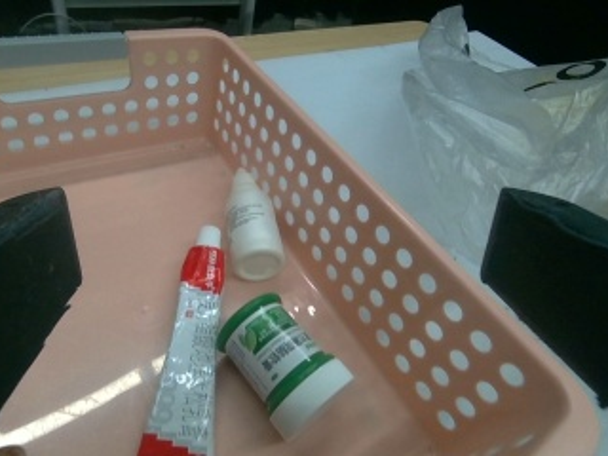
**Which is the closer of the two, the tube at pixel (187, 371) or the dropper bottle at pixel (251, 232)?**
The tube

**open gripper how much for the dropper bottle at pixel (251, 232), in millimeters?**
29 mm

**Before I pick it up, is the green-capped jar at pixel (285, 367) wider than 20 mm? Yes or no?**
Yes

